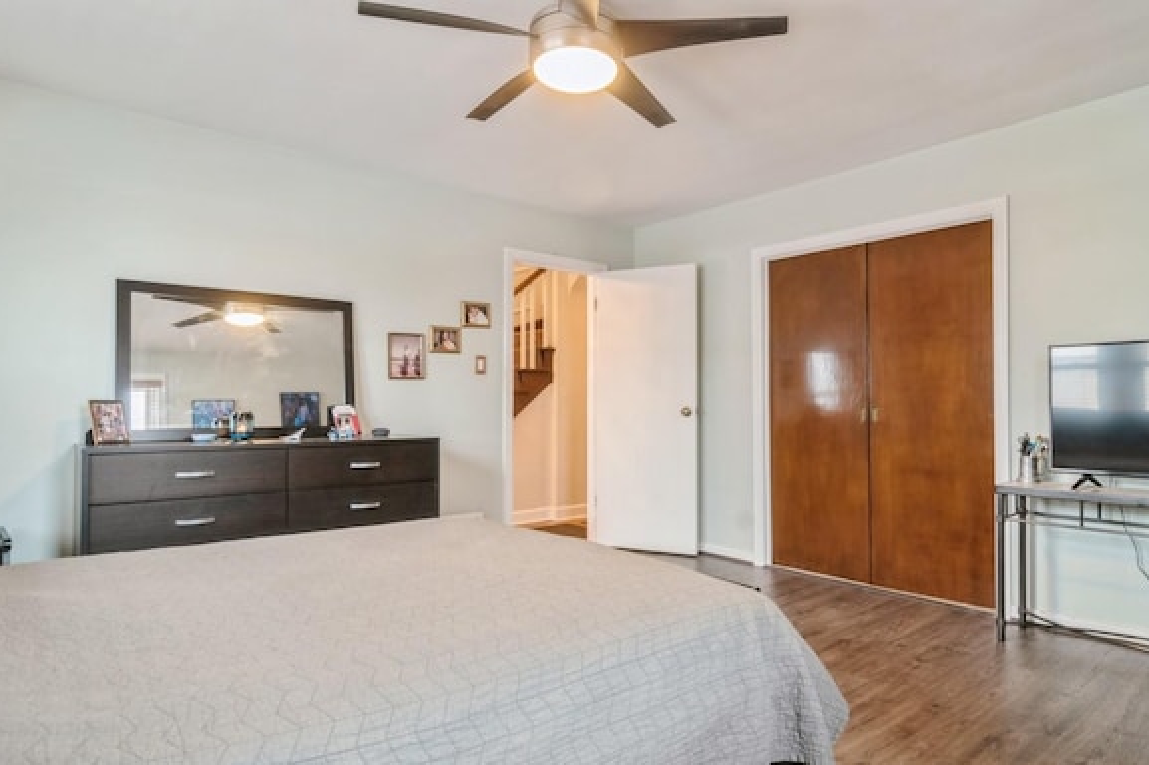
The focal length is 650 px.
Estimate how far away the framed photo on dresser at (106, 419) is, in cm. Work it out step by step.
Edges: (108, 399), (108, 444)
Real span ≈ 19.6 cm
Apparent span = 444 - 399 = 45 px
Distance = focal length × real span / apparent span = 650 × 19.6 / 45 = 283.1 cm
